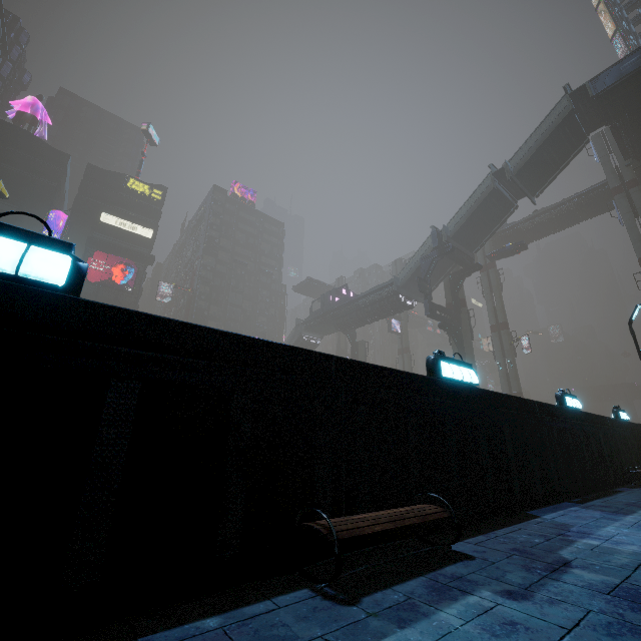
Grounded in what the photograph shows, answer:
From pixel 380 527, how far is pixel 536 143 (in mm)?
34763

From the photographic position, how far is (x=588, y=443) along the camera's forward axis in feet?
27.2

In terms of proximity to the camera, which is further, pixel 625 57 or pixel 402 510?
pixel 625 57

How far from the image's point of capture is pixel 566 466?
22.8 ft

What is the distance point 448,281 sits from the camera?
122ft

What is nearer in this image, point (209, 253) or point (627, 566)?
point (627, 566)

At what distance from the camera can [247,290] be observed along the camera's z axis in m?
65.4

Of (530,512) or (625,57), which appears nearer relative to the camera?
(530,512)

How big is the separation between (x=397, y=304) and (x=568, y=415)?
1133 inches

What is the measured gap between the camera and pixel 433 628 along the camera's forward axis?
1.91 metres

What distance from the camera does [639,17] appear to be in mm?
39250

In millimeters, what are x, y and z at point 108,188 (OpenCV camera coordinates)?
(-35835, -22281, 54219)

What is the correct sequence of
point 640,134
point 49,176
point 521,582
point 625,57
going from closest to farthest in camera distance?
1. point 521,582
2. point 625,57
3. point 640,134
4. point 49,176

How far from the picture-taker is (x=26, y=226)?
51.4 metres

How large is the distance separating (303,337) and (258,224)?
34289 millimetres

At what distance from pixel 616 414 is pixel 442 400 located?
11.9m

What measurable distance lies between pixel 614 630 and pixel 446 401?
2918 mm

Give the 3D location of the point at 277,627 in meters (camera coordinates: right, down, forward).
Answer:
(-0.25, 1.81, 1.89)

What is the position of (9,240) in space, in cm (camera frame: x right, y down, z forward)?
(-216, -55, 222)

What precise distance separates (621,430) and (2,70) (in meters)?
121

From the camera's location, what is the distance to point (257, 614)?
2.03 metres

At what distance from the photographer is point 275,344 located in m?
3.36

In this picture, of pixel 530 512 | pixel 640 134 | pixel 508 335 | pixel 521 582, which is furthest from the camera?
pixel 508 335
